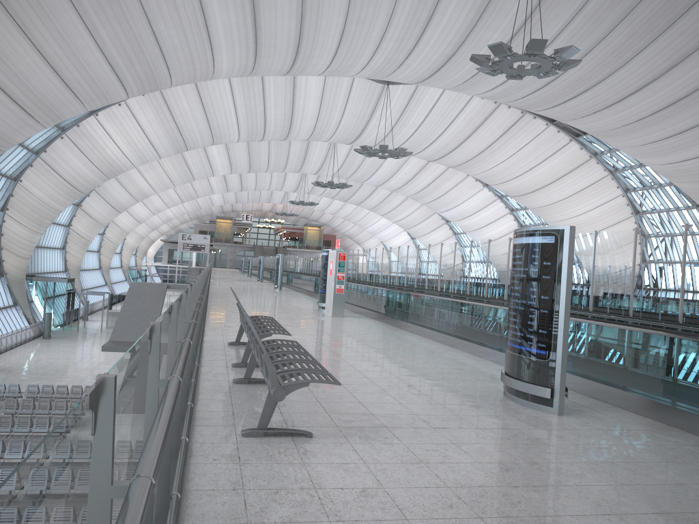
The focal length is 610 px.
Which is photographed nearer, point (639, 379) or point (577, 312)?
point (639, 379)

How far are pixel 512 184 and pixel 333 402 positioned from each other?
48483 millimetres

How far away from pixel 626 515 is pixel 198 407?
344 centimetres

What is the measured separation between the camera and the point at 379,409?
5697 millimetres

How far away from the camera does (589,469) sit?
4276mm

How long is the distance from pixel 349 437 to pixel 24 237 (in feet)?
146

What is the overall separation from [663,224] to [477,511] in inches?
1972

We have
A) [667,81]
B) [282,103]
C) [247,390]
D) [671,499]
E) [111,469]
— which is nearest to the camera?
[111,469]

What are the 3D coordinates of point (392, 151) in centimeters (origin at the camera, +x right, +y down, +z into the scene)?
(283, -736, 4017)

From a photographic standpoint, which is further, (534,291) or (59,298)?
(59,298)

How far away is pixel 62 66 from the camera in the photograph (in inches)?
964

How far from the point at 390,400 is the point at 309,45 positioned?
2476 cm

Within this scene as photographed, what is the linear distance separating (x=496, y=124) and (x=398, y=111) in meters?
7.39

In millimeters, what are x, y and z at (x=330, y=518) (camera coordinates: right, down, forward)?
(-101, 1328, 3128)

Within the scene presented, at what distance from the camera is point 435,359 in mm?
9427

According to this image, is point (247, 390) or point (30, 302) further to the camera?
point (30, 302)

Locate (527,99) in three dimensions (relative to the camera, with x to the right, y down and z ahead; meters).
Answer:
(9.99, -9.11, 34.01)

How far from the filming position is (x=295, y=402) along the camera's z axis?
574 cm

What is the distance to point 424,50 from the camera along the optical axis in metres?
29.1

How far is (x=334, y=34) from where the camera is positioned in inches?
1075

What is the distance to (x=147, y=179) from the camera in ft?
197

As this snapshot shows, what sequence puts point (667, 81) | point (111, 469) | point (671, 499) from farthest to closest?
1. point (667, 81)
2. point (671, 499)
3. point (111, 469)

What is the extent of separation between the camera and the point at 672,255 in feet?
26.9
